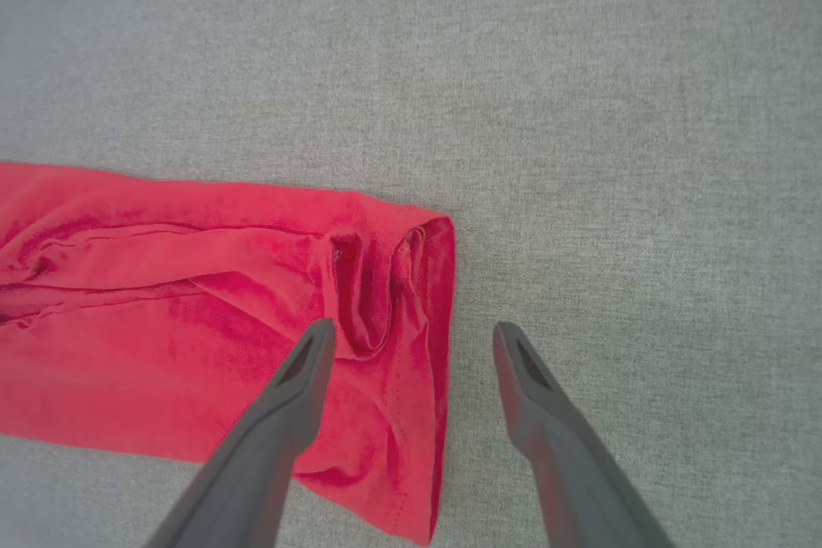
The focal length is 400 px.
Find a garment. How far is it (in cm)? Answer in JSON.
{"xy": [109, 296], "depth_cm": 18.9}
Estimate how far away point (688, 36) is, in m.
0.159
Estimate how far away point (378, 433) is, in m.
0.143
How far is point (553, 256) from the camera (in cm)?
15.7
